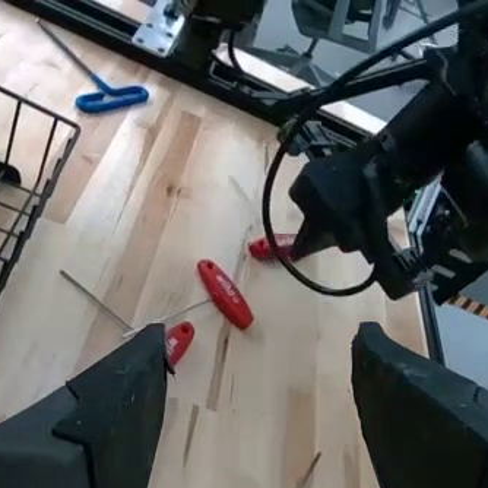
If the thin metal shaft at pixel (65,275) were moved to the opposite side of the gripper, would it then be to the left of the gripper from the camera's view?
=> no
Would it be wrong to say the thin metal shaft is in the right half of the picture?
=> yes
